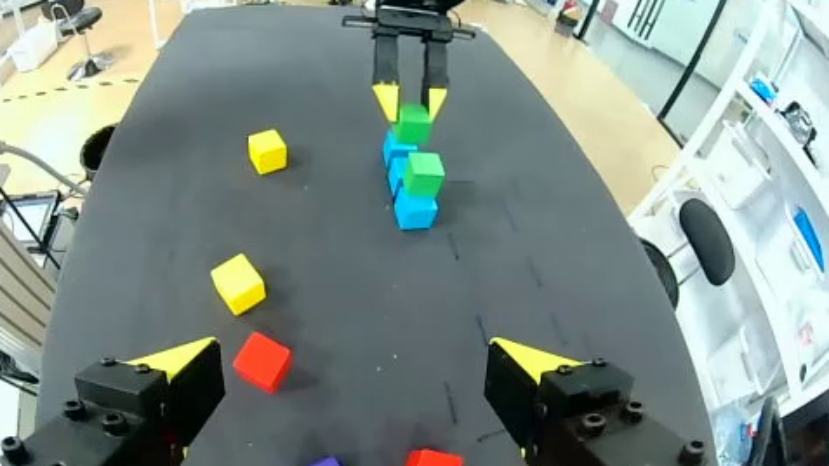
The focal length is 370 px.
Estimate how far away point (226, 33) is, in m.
0.569
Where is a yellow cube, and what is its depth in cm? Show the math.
Pixel: (238, 280)
Opposite edges: (226, 261), (251, 305)
Apparent size = √((251 - 226)² + (305 - 261)²) = 51 px
Physical size ≈ 3.8 cm
Depth = focal length · physical size / apparent size = 370 · 3.8 / 51 = 27.6 cm
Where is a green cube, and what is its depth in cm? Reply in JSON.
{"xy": [423, 176], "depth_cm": 32.2}
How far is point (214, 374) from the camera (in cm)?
10.2
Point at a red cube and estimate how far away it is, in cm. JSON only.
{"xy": [261, 362], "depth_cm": 22.3}
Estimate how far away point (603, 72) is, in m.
3.085
